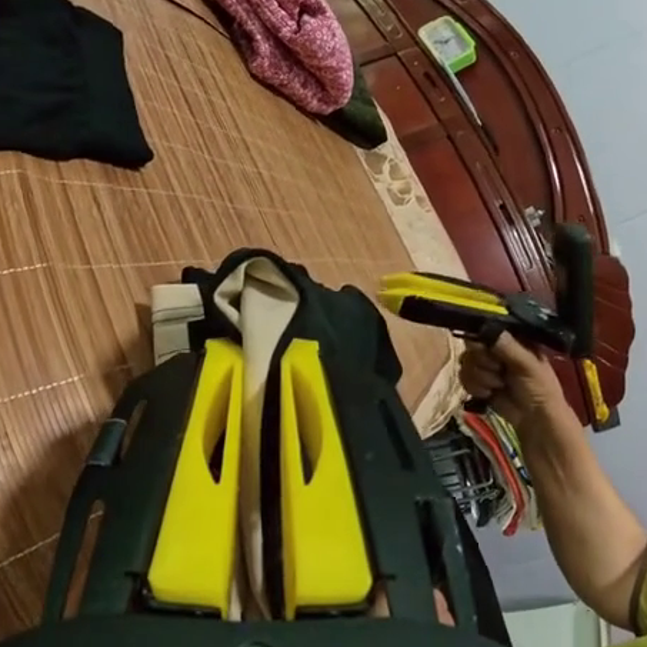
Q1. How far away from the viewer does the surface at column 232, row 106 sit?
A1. approx. 512mm

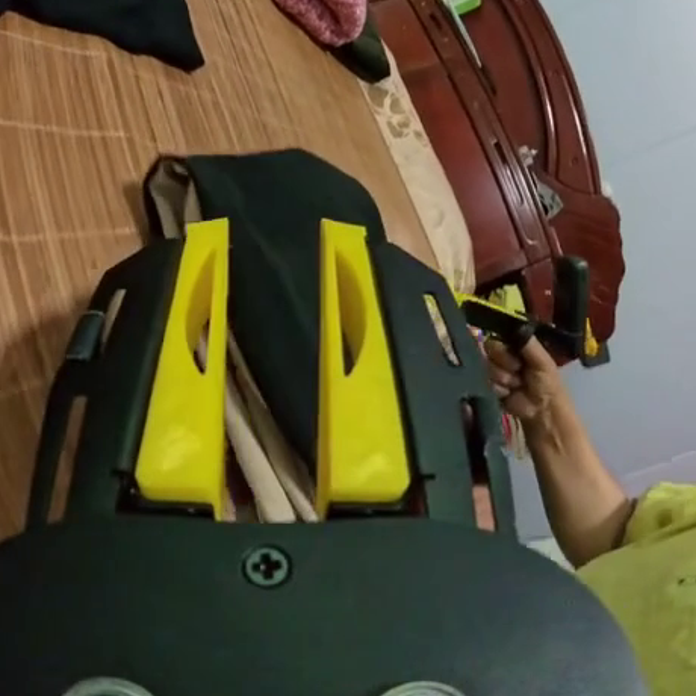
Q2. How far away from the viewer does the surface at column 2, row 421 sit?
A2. approx. 142mm

